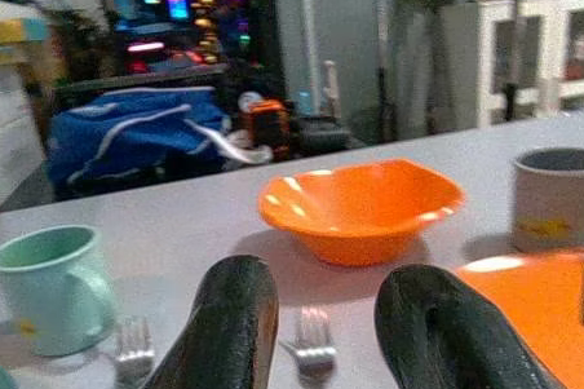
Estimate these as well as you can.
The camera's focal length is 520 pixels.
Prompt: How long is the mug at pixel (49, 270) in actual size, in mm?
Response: 100 mm.

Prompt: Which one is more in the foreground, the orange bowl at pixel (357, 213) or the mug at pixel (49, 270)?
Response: The mug.

